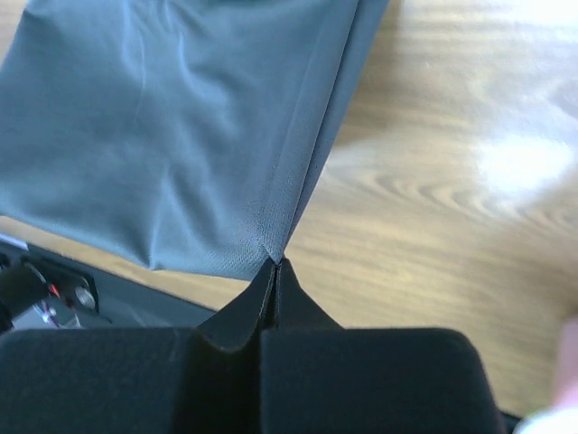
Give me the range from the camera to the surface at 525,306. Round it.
Its depth is about 25 cm.
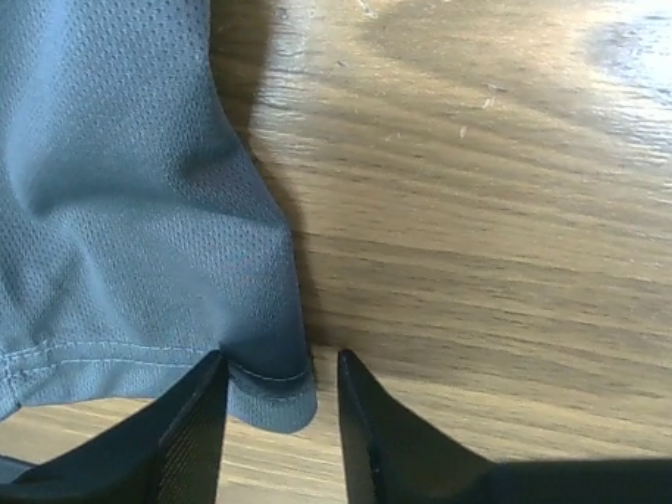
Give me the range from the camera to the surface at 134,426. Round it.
Its depth is about 9 cm.
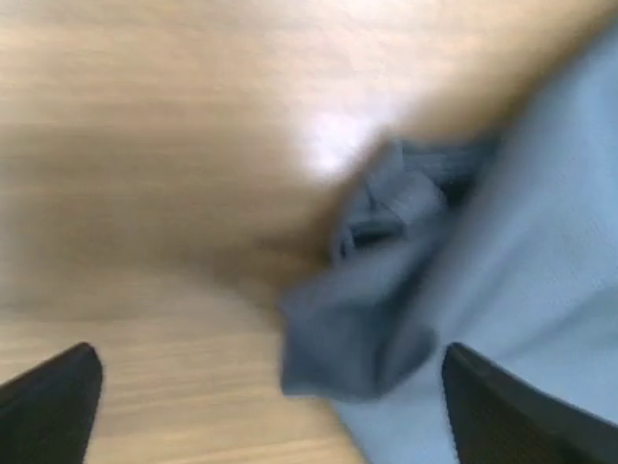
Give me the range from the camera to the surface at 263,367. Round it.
Its depth is about 19 cm.
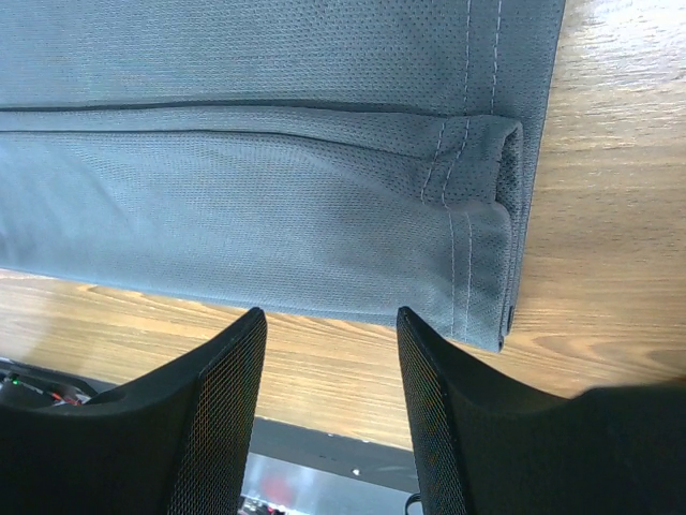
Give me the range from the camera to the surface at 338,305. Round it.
Its depth is about 18 cm.
